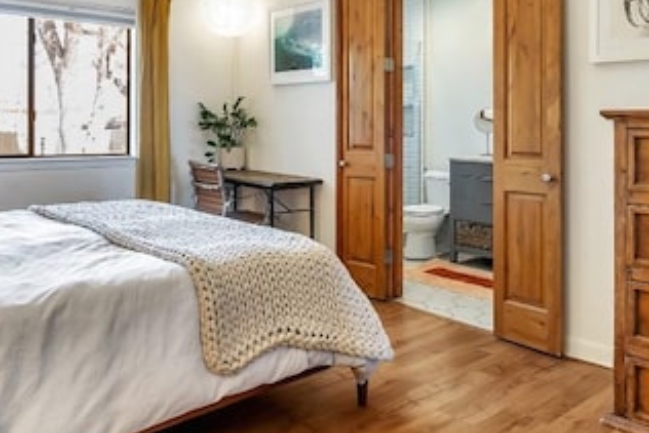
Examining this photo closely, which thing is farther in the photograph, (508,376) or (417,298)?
(417,298)

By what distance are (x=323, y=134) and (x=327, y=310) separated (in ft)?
7.34

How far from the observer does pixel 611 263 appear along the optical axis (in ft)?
9.60

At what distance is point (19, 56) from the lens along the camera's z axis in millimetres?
4331

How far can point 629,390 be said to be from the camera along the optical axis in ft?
7.94

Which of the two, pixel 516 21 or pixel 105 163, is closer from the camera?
pixel 516 21

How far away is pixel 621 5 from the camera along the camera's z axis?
268cm

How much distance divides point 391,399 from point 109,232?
140 cm

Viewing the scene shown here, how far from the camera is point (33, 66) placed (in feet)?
14.4

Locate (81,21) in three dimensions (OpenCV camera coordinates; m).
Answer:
(-1.84, -1.48, 4.46)

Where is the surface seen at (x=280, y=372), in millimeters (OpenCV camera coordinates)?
(-160, 557, 2335)

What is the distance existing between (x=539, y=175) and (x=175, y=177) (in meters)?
2.99

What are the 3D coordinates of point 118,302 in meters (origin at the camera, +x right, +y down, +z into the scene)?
(-0.65, 0.26, 2.00)

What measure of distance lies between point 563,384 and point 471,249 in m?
2.17

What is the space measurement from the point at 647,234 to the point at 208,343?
164 cm

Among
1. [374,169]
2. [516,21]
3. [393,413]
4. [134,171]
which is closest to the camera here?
[393,413]

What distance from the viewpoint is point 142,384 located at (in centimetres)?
203

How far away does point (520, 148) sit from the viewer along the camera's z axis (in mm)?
3189

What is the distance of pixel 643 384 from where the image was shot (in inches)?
94.0

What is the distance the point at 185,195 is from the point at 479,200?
7.81ft

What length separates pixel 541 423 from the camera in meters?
2.50

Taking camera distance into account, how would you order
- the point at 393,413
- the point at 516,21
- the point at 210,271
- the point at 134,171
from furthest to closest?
the point at 134,171, the point at 516,21, the point at 393,413, the point at 210,271

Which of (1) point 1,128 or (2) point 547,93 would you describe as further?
(1) point 1,128
